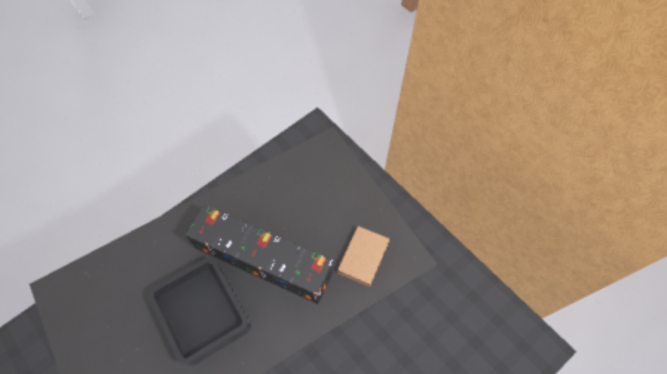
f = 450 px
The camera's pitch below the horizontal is 61 deg.
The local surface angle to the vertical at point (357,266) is 90 deg.
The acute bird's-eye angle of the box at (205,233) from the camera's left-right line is 24 deg.
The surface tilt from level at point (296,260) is 0 deg.
